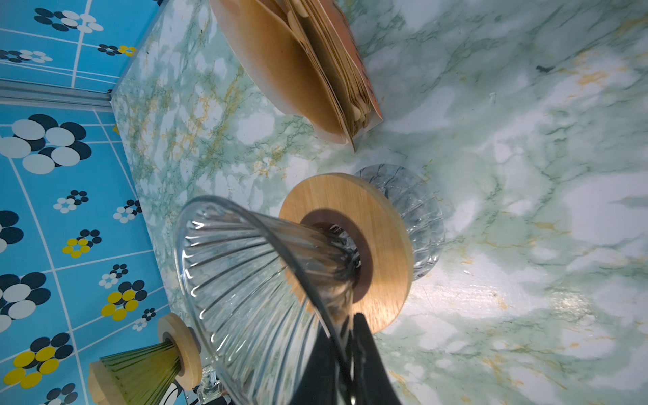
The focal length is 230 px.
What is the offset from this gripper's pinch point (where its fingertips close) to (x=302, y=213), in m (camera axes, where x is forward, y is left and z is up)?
(0.057, 0.026, 0.040)

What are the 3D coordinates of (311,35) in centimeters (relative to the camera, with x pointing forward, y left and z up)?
(16.2, 2.3, 10.9)

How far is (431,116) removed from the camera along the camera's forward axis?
19.7 centimetres

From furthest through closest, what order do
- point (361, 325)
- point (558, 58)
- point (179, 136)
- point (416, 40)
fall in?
point (179, 136) > point (416, 40) > point (558, 58) > point (361, 325)

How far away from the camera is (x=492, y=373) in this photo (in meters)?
0.208

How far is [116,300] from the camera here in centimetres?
62.5

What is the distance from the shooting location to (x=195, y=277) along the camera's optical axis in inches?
4.84

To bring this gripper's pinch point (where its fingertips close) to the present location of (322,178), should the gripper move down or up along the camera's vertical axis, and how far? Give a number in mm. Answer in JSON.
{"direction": "up", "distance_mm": 61}

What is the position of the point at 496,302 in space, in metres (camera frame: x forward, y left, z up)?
(0.196, -0.132, -0.086)

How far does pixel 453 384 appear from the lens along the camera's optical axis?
23.1cm

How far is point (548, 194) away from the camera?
0.542 ft

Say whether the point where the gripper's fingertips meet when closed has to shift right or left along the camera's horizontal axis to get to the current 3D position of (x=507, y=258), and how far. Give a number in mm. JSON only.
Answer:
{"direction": "right", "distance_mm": 136}

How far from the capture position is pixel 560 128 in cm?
15.5

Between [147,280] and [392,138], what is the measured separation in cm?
84.5

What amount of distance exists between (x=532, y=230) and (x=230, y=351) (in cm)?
22.1

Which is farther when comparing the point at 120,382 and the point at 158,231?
the point at 158,231

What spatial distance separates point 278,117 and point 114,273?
71.4 cm

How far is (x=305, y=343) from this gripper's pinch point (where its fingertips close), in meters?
0.049

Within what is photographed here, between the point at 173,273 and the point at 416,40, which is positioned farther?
the point at 173,273

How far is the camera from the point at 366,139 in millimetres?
232

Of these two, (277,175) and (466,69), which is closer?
(466,69)

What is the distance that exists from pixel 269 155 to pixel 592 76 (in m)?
0.313

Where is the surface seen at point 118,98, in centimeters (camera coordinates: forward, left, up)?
(57.6, 57.4, 23.6)

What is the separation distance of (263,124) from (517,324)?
343 mm

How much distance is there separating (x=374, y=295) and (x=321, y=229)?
0.162 feet

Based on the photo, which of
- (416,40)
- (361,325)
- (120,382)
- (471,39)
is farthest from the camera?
(120,382)

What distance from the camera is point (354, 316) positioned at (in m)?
0.087
